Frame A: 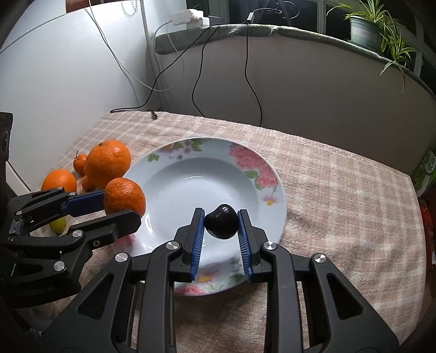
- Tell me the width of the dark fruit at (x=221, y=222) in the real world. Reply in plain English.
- Looks like 0.9 inches.
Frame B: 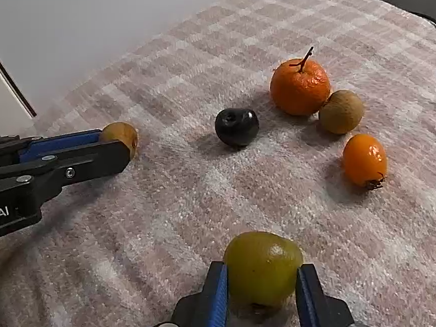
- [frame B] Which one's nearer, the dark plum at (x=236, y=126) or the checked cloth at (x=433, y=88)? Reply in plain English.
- It's the dark plum.
